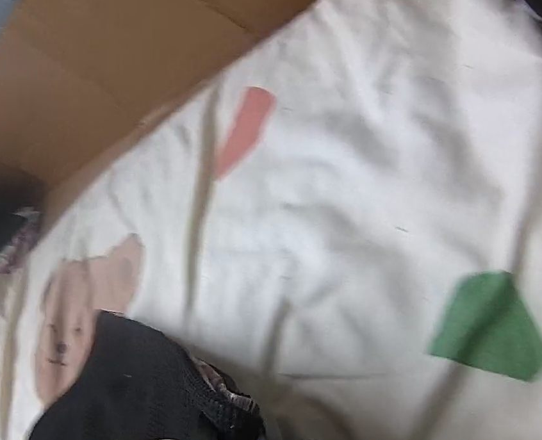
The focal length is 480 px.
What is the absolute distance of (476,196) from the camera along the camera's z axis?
0.634 feet

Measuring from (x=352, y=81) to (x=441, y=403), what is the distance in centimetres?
19.8

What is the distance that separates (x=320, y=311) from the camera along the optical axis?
0.228 m

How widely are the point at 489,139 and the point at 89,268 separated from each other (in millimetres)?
374

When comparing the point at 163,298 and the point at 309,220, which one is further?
the point at 163,298

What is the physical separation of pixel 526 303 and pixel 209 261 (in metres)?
0.203

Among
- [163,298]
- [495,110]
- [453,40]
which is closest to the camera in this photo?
[495,110]

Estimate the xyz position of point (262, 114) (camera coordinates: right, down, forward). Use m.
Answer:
(-0.006, -0.078, 0.345)

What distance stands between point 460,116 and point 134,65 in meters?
0.387

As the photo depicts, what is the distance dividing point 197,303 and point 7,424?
0.334 meters

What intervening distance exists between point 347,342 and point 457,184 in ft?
0.285

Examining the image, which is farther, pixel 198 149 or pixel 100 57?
pixel 100 57

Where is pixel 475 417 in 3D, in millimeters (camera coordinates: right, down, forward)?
(75, 67, 151)

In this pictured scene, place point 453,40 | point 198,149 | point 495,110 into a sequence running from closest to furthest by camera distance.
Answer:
point 495,110 → point 453,40 → point 198,149

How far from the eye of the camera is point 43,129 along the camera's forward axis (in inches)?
24.25

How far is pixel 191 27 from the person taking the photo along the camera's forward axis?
0.440 m

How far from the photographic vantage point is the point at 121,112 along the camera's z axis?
572 millimetres

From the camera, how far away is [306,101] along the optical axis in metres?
0.314

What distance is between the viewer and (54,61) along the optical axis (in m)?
0.501

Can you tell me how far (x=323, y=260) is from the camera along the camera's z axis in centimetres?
24.3

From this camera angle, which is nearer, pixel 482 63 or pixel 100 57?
pixel 482 63

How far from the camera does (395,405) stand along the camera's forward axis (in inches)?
6.92

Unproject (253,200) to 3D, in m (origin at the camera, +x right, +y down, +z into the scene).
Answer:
(-0.011, -0.012, 0.307)
